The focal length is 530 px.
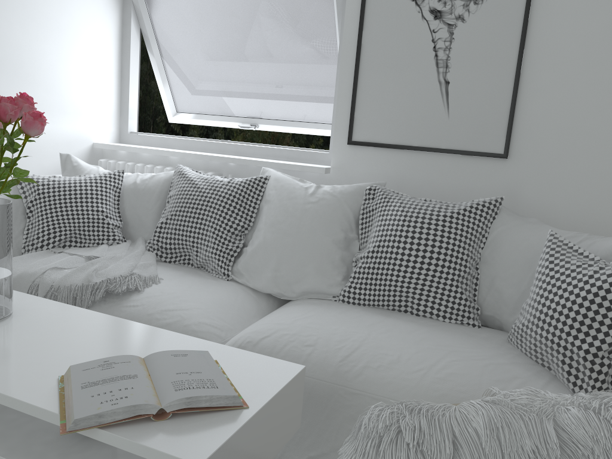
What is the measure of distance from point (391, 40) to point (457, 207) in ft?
2.93

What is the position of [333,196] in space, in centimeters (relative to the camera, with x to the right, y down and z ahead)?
(11, -13, 215)

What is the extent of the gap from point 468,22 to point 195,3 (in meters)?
1.53

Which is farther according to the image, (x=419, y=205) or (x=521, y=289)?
(x=419, y=205)

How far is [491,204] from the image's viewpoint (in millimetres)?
1941

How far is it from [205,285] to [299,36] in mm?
1524

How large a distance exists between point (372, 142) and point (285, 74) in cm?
84

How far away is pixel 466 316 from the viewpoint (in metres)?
1.83

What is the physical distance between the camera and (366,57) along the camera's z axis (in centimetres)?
244

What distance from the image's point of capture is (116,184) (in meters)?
2.44

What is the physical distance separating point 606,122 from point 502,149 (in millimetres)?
398

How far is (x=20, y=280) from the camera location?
6.42ft

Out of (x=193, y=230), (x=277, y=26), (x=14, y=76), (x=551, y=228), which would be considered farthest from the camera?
(x=277, y=26)

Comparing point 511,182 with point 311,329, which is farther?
point 511,182

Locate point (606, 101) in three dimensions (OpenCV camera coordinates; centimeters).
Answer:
(119, -51, 210)

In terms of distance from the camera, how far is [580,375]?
1.42 m

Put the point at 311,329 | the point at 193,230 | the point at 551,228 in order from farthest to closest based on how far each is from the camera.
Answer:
the point at 193,230 → the point at 551,228 → the point at 311,329

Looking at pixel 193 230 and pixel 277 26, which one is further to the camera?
pixel 277 26

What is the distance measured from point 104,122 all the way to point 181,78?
0.55 m

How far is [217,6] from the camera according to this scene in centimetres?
292

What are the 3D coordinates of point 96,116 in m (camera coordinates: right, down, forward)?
(-1.20, -0.65, 3.03)

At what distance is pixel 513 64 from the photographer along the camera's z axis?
2.21 m

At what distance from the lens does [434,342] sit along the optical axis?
5.37ft
